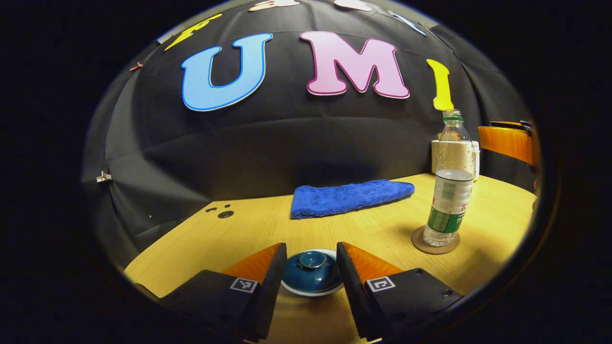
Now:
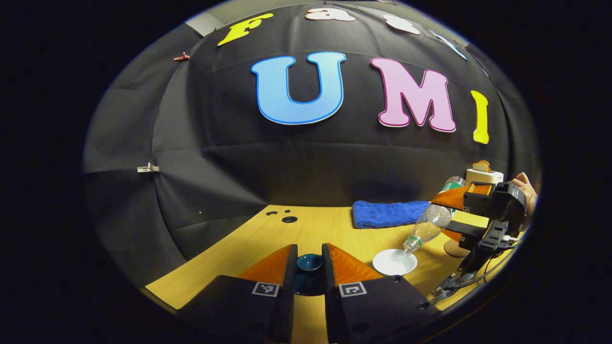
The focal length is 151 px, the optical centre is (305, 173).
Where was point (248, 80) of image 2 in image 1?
[178, 75]
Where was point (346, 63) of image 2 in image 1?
[273, 41]
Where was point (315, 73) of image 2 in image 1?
[238, 56]
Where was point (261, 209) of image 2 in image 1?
[203, 206]
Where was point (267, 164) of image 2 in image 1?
[198, 157]
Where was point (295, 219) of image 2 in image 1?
[232, 213]
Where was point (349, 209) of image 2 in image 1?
[291, 197]
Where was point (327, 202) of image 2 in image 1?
[267, 191]
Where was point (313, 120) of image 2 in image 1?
[233, 101]
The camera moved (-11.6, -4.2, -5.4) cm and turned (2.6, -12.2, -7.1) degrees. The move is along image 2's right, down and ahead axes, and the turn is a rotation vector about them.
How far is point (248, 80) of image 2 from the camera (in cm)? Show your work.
In image 1: (178, 75)
Lens distortion: too large to triangulate
Depth by eye ≈ 40.7 cm
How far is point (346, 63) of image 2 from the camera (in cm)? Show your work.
In image 1: (273, 41)
Lens distortion: too large to triangulate
Depth by eye ≈ 35.8 cm
